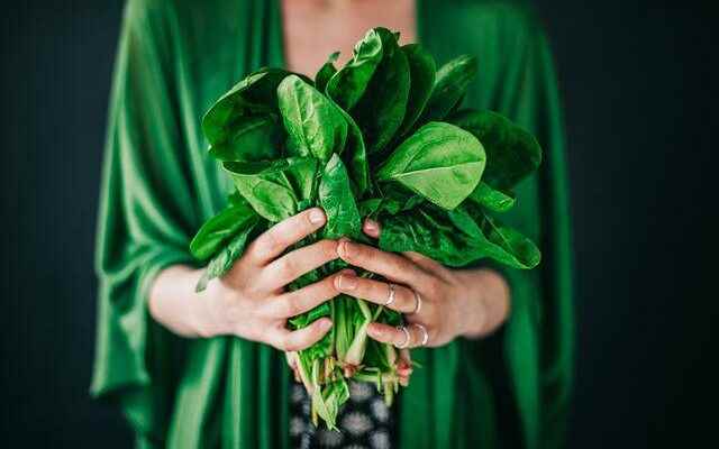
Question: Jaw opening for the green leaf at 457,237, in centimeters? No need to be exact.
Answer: 5 cm

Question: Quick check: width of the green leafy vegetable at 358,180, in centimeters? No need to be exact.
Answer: 28 cm

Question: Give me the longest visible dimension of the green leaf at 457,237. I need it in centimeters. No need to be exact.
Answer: 13 cm

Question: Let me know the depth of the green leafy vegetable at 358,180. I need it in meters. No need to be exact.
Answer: 0.82 m

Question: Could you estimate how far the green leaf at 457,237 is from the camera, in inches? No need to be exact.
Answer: 34 in

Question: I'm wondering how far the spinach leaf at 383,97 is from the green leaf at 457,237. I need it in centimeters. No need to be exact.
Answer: 13 cm

